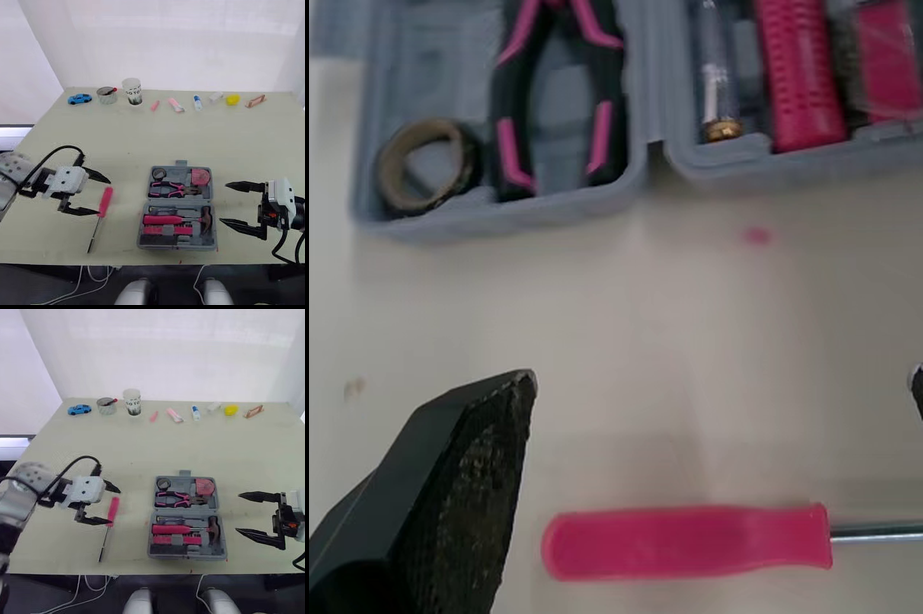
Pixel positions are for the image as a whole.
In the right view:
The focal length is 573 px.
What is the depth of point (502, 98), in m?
0.205
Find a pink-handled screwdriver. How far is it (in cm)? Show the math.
Pixel: (685, 543)
Edge pixels: (749, 509), (751, 570)
Span in the image = √((751 - 749)² + (570 - 509)²) = 61 px
Actual span ≈ 1.6 cm
Distance from the camera = focal length × actual span / span in the image = 573 × 1.6 / 61 = 15.0 cm
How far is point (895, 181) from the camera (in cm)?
18.9
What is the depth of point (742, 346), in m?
0.184
